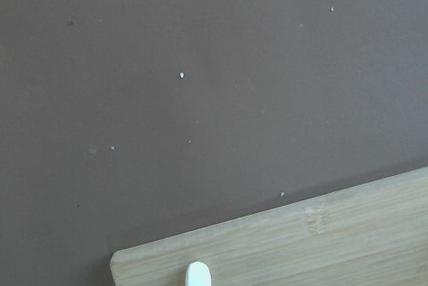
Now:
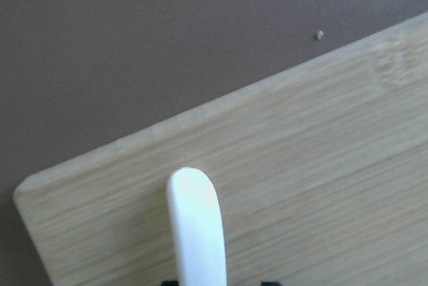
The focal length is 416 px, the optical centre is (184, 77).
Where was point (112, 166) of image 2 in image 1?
[161, 255]
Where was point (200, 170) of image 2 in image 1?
[205, 264]
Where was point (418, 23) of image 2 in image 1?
[332, 200]
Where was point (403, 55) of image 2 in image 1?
[321, 217]
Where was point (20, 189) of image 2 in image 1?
[113, 260]
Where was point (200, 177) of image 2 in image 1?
[204, 268]
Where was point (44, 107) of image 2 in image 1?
[128, 215]
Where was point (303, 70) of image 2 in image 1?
[267, 218]
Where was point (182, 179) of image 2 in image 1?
[197, 269]
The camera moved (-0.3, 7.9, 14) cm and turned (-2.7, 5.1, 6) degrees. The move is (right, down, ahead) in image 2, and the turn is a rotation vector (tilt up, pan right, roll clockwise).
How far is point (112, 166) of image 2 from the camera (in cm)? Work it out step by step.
Match in image 1: (161, 255)
Lens distortion: small
Without the rotation = (161, 255) rotated by (2.7, -5.1, -6) degrees = (142, 237)
Parallax in y = 237 - 166 = 71 px
Pixels from centre = 237 - 77 = 160 px
Depth = (focal length · move down - pixels from centre · move ahead) / parallax = (416 · 7.9 - 160 · 14) / 71 = (3286.4 - 2240) / 71 = 1046.4 / 71 = 14.7 cm
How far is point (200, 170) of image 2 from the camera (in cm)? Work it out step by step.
Match in image 1: (205, 264)
Lens distortion: small
Without the rotation = (205, 264) rotated by (2.7, -5.1, -6) degrees = (186, 239)
Parallax in y = 239 - 170 = 69 px
Pixels from centre = 239 - 77 = 162 px
Depth = (focal length · move down - pixels from centre · move ahead) / parallax = (416 · 7.9 - 162 · 14) / 69 = (3286.4 - 2268) / 69 = 1018.4 / 69 = 14.8 cm
